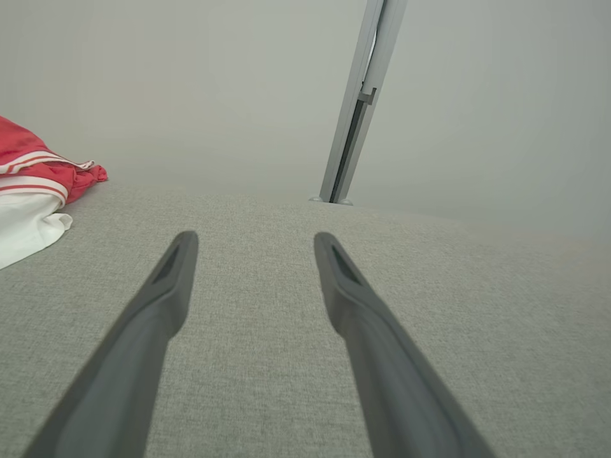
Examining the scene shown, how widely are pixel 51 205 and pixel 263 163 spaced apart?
0.47 meters

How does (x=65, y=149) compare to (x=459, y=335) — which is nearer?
(x=459, y=335)

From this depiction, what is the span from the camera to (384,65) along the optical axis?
25.23 inches

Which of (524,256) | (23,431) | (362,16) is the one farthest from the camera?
(362,16)

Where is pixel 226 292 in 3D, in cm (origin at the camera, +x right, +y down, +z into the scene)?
(-6.4, 5.2, 25.0)

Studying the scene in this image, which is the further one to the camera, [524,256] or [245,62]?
[245,62]

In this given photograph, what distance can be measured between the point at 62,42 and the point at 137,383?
0.74 metres

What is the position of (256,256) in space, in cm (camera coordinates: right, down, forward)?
(-4.7, 2.6, 30.0)

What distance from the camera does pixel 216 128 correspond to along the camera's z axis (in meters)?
0.65

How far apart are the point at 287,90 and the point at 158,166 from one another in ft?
1.09

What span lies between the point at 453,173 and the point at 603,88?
35.1 cm

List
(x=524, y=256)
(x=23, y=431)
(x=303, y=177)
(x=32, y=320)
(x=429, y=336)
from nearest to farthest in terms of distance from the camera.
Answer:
(x=23, y=431), (x=32, y=320), (x=429, y=336), (x=524, y=256), (x=303, y=177)

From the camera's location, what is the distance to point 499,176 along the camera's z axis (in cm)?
80.5

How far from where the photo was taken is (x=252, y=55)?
23.19 inches

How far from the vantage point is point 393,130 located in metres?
0.71

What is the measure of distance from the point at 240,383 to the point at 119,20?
25.87 inches

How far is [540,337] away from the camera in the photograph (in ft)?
0.92

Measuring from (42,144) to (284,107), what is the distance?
449mm

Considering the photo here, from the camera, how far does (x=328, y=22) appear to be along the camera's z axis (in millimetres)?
581

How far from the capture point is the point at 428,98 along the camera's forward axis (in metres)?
0.69

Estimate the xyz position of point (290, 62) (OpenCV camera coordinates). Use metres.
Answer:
(-0.029, -0.330, 0.606)

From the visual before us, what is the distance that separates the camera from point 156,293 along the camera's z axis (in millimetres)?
75

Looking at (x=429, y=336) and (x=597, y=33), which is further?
(x=597, y=33)
